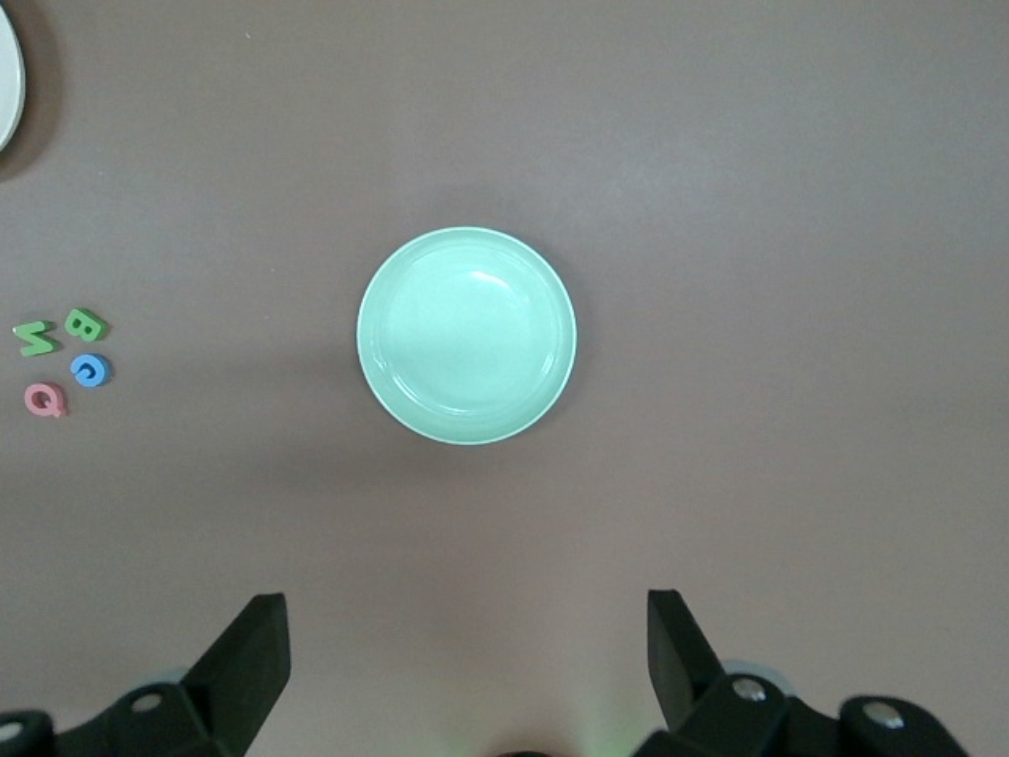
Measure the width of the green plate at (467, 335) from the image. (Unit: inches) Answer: 7.9 inches
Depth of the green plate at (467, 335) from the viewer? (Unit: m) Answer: 0.571 meters
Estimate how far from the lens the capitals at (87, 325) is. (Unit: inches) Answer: 22.6 inches
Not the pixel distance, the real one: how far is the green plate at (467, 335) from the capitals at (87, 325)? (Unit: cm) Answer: 36.2 centimeters
